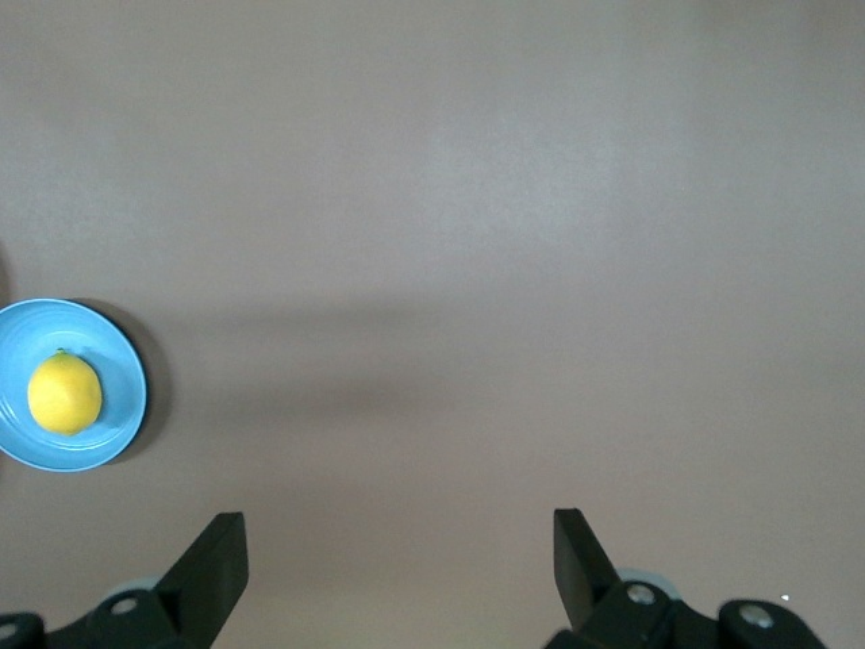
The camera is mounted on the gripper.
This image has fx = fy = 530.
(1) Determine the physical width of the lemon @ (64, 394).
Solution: 3.1 inches
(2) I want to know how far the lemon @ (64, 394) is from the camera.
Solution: 21.2 inches
